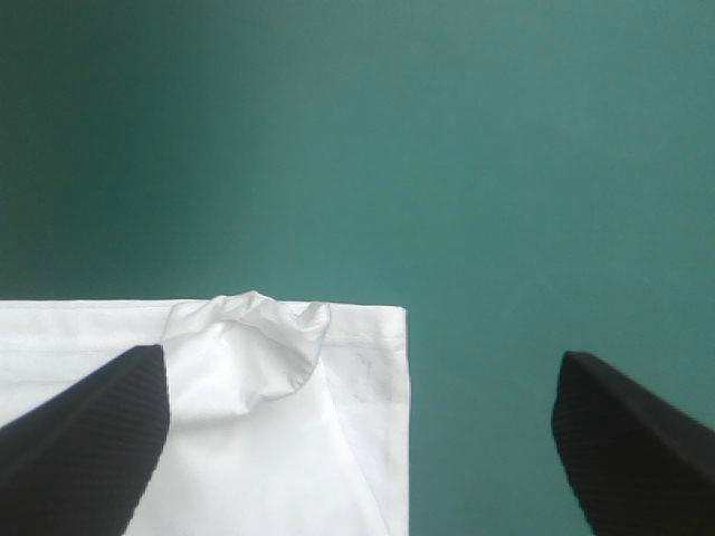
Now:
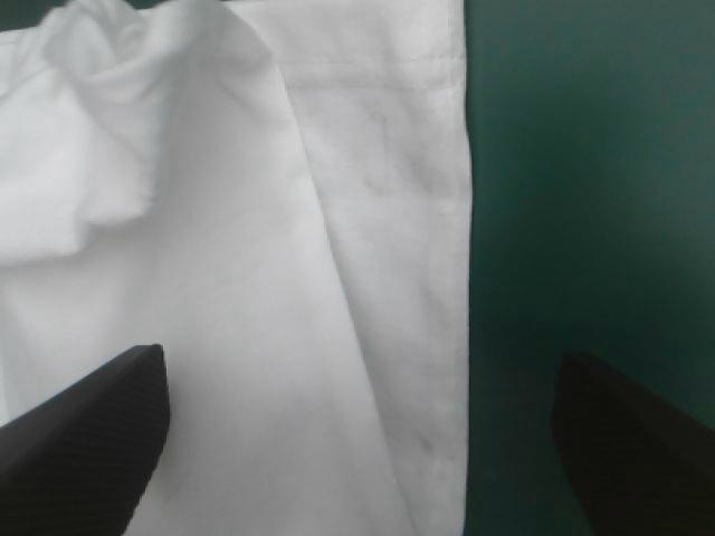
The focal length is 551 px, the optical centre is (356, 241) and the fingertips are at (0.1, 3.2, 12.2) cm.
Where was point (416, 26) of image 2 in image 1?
[391, 322]
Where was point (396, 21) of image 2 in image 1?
[382, 319]
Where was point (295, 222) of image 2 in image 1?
[323, 414]
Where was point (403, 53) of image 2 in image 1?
[386, 333]
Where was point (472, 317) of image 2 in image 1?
[410, 469]
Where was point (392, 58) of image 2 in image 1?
[379, 335]
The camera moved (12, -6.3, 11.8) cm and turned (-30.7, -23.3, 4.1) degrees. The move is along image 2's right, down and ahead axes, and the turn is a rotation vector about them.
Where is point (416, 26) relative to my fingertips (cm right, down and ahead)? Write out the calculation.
In image 1: (391, 322)
Lens distortion: small
With the camera's turn undone = (391, 322) rotated by (30.7, 23.3, -4.1) degrees = (650, -13)
Disparity in x = 650 - 416 = 234 px
Pixels from centre = 650 - 356 = 294 px
Depth = (focal length * move right - pixels from centre * move ahead) / disparity = (551 * 12 - 294 * 11.8) / 234 = (6612 - 3469.2) / 234 = 3142.8 / 234 = 13.4 cm
Right of the camera = (x - centre x) * depth / focal length = (416 - 356) * 13.4 / 551 = 1.5 cm
Down from the camera = (y - centre y) * depth / focal length = (26 - 241) * 13.4 / 551 = -5.2 cm
Offset = (right, down, depth) - fingertips = (1.5, -5.2, 13.4) - (0.1, 3.2, 12.2) = (1.4, -8.4, 1.2) cm
Between the fingers? no
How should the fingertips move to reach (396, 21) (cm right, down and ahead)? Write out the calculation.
In image 1: (382, 319)
Lens distortion: small
With the camera's turn undone = (382, 319) rotated by (30.7, 23.3, -4.1) degrees = (638, -15)
Disparity in x = 638 - 396 = 242 px
Pixels from centre = 638 - 356 = 282 px
Depth = (focal length * move right - pixels from centre * move ahead) / disparity = (551 * 12 - 282 * 11.8) / 242 = (6612 - 3327.6) / 242 = 3284.4 / 242 = 13.6 cm
Right of the camera = (x - centre x) * depth / focal length = (396 - 356) * 13.6 / 551 = 1.0 cm
Down from the camera = (y - centre y) * depth / focal length = (21 - 241) * 13.6 / 551 = -5.4 cm
Offset = (right, down, depth) - fingertips = (1.0, -5.4, 13.6) - (0.1, 3.2, 12.2) = (0.9, -8.6, 1.4) cm
Between the fingers? no
